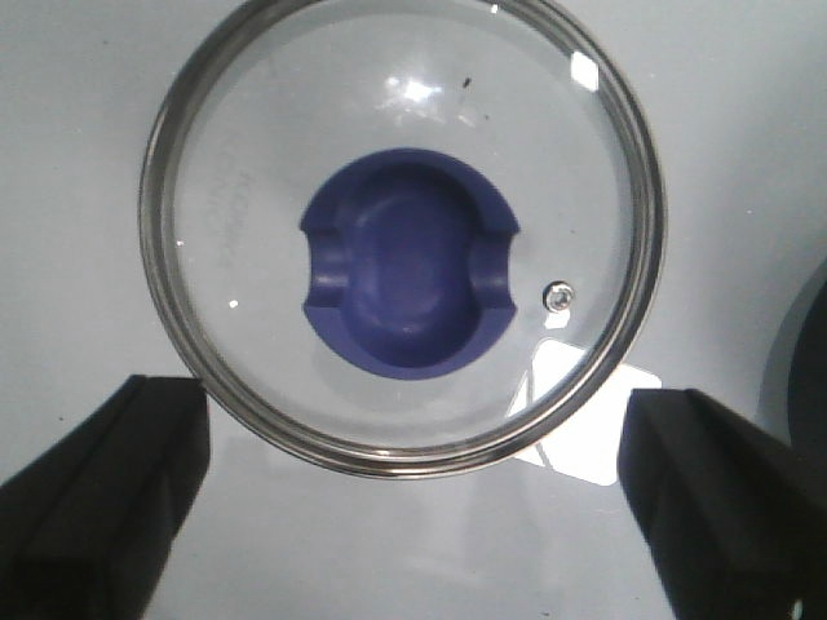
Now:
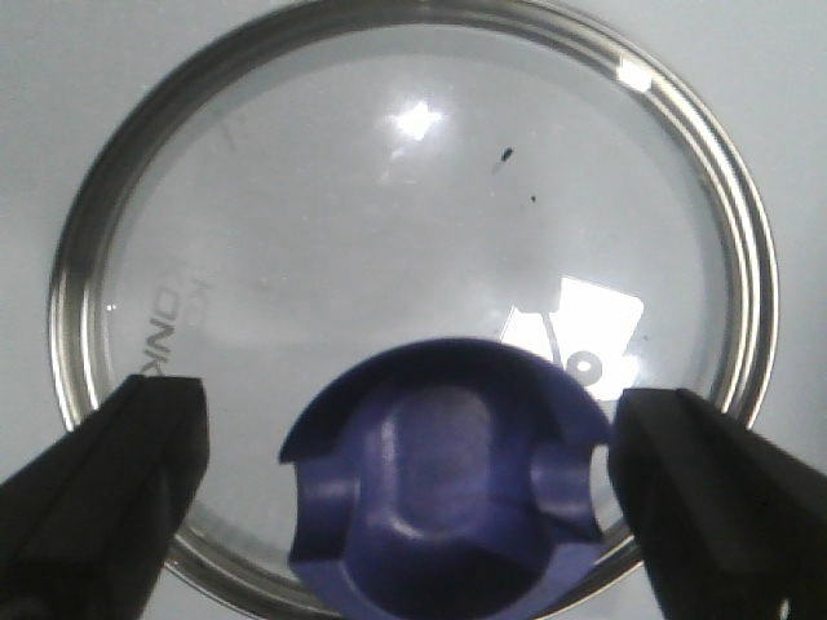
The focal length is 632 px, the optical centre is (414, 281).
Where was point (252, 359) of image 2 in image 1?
[279, 238]
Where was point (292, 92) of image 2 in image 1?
[319, 37]
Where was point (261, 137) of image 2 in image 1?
[296, 69]
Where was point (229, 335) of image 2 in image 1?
[264, 218]
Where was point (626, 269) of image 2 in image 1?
[558, 179]
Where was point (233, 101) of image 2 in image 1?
[278, 42]
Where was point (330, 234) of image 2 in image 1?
[341, 142]
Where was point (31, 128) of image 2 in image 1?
[139, 57]
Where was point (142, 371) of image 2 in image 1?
[199, 243]
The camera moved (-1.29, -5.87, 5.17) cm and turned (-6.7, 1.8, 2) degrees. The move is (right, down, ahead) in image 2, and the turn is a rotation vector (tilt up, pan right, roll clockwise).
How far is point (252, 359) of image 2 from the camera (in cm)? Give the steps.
Match in image 1: (279, 238)
Lens distortion: small
With the camera's turn undone = (279, 238) rotated by (6.7, -1.8, -2) degrees = (253, 167)
Shift in y = 167 - 359 = -192 px
Pixels from centre = 167 - 281 = -114 px
Depth = (focal length · move down - pixels from centre · move ahead) / shift = (632 · (-5.87) - (-114) · 5.17) / (-192) = (-3709.84 - (-589.38)) / (-192) = -3120.46 / (-192) = 16.3 cm
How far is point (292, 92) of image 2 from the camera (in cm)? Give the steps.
Match in image 1: (319, 37)
Lens distortion: small
With the camera's turn undone = (319, 37) rotated by (6.7, -1.8, -2) degrees = (282, -50)
Shift in y = -50 - 92 = -142 px
Pixels from centre = -50 - 281 = -331 px
Depth = (focal length · move down - pixels from centre · move ahead) / shift = (632 · (-5.87) - (-331) · 5.17) / (-142) = (-3709.84 - (-1711.27)) / (-142) = -1998.57 / (-142) = 14.1 cm
